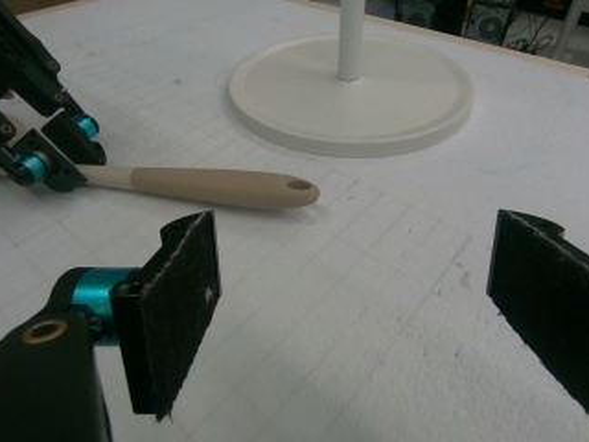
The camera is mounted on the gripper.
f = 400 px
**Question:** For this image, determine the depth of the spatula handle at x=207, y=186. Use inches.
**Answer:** 9 in

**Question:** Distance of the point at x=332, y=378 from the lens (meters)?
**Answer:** 0.16 m

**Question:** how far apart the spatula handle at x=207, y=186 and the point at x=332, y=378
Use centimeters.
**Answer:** 13 cm

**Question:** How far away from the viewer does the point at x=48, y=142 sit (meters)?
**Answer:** 0.24 m

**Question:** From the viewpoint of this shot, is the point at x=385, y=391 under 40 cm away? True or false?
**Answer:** true

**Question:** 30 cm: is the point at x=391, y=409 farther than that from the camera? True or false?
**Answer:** false

